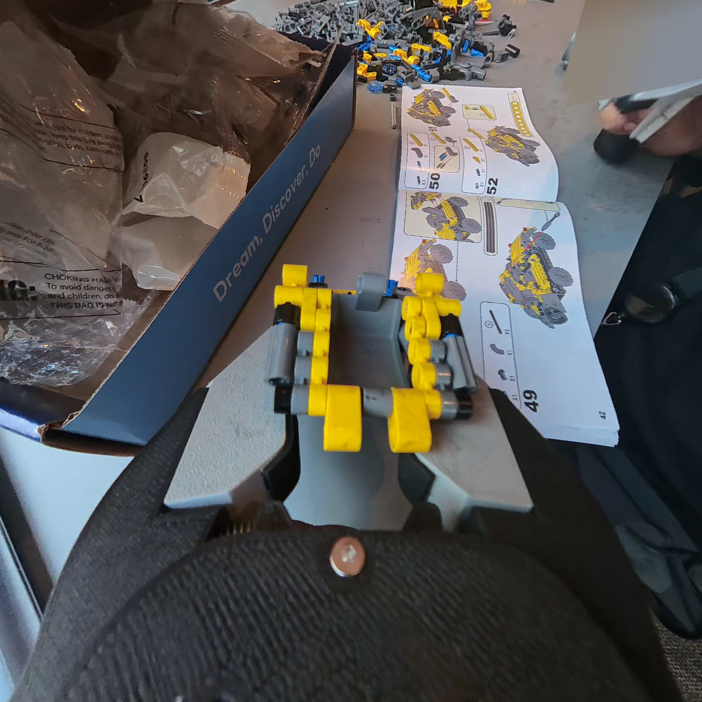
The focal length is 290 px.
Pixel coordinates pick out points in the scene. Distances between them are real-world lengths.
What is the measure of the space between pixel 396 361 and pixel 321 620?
7.2 centimetres

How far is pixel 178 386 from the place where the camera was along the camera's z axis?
0.155 m

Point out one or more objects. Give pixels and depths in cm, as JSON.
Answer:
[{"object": "dark blue box", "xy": [235, 273], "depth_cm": 17.0}, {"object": "yellow-and-grey brick assembly", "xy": [370, 353], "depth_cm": 10.4}, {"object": "open instruction booklet", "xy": [532, 265], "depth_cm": 20.6}, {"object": "grey table", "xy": [342, 212], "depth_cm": 23.5}]

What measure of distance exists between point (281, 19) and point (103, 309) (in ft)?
1.566

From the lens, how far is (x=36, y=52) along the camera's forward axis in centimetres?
13.1

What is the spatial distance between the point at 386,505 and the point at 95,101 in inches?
9.63

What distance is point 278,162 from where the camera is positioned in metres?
0.175

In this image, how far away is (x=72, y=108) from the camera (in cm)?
13.6

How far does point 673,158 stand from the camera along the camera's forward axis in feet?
0.870

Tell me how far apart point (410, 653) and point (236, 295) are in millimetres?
177

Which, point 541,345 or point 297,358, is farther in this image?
point 541,345

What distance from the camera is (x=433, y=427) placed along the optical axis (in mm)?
79

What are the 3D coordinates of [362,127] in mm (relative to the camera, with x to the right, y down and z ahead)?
(12, -217, 287)

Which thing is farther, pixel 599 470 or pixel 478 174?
pixel 599 470

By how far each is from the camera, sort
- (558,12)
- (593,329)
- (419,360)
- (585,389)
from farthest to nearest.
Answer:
(558,12) → (593,329) → (585,389) → (419,360)

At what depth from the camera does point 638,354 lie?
0.807 ft

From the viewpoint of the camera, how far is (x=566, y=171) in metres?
0.259

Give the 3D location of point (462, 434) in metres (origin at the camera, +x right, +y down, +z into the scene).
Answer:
(0.029, 0.022, 0.077)
